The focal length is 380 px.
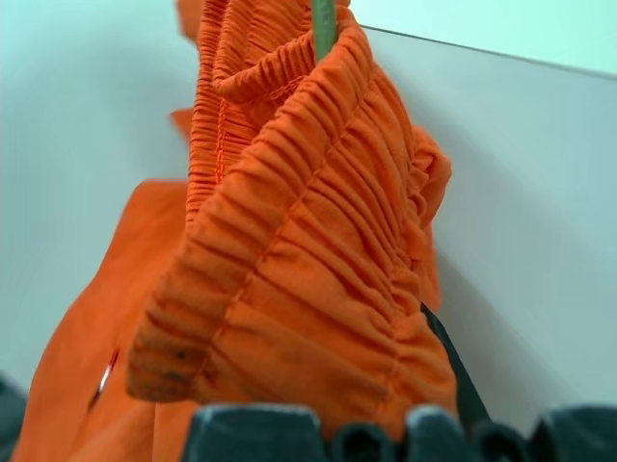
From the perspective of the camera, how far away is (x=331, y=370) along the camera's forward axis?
0.08 metres

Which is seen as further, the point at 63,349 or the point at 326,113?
the point at 63,349

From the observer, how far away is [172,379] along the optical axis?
0.269ft

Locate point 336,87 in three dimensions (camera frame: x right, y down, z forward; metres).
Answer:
(0.007, -0.032, 0.084)

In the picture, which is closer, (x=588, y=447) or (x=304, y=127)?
(x=588, y=447)

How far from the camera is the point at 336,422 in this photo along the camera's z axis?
3.19 inches

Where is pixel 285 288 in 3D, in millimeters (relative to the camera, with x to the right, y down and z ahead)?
(-4, 13, 84)

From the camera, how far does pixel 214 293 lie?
81 mm

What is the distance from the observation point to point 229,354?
0.263 ft

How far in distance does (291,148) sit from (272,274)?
0.093 feet

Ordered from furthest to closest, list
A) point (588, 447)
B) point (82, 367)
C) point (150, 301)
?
1. point (82, 367)
2. point (150, 301)
3. point (588, 447)

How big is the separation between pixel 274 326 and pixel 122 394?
0.17 metres

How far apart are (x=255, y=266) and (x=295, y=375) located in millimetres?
25

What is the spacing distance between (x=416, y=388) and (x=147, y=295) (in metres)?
0.20

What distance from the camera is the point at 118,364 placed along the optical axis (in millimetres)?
223

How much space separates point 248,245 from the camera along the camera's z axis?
3.30 inches

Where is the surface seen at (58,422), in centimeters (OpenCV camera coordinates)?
(-14.5, 11.4, 22.2)

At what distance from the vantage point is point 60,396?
0.23m

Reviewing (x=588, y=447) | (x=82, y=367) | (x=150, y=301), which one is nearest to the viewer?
(x=588, y=447)

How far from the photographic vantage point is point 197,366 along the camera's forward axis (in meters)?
0.08

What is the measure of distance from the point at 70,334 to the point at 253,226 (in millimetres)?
237

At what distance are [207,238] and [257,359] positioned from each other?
0.03 m
